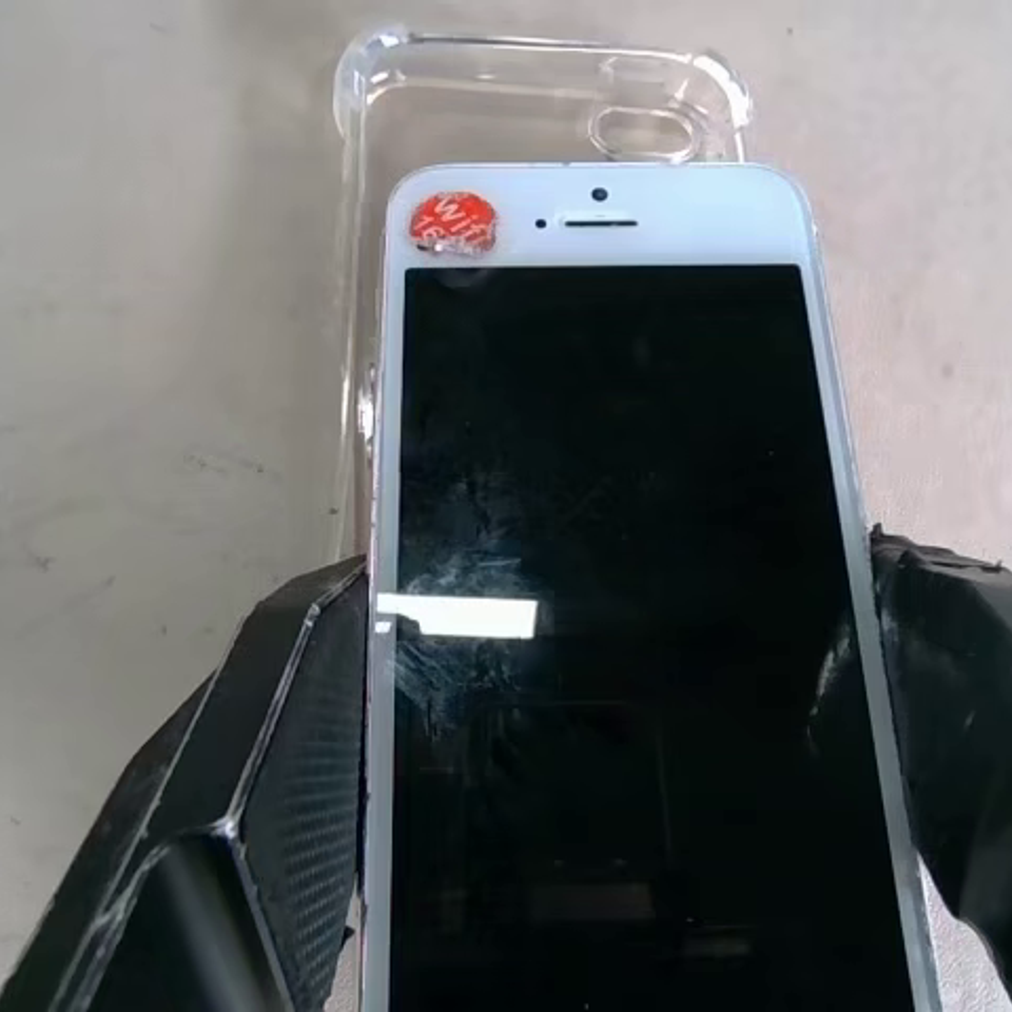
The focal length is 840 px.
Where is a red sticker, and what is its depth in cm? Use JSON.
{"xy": [454, 222], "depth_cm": 10.4}
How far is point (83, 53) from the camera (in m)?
0.116
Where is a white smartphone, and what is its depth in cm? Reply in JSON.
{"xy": [623, 542], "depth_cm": 9.3}
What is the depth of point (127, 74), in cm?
11.6
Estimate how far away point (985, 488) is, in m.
0.124
